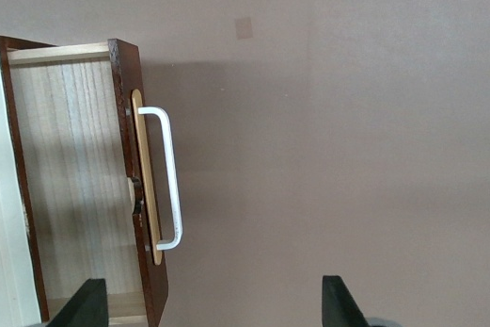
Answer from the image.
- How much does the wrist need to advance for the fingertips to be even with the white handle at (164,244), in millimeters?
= 259
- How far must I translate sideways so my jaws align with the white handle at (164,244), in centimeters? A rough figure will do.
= left: 8
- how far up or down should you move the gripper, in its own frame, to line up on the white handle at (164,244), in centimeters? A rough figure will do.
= down: 11
